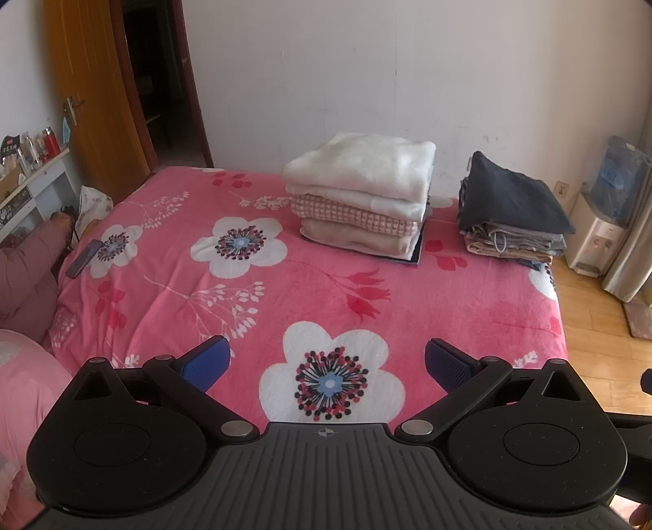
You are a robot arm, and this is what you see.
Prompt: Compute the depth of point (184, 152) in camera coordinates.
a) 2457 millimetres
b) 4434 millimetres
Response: a

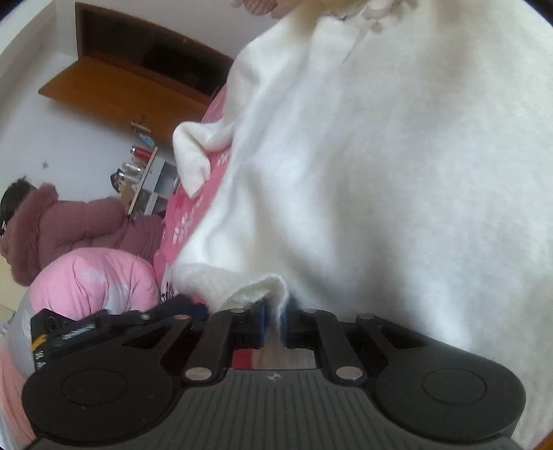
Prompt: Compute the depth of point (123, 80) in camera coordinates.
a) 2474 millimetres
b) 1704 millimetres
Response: b

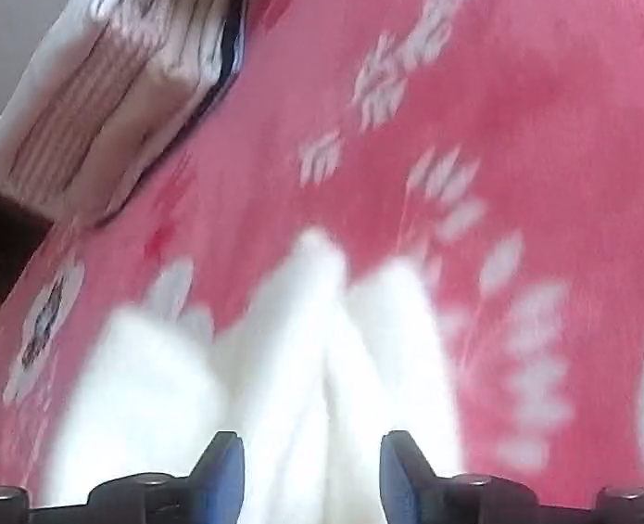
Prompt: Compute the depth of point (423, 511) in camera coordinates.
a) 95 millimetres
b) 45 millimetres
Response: a

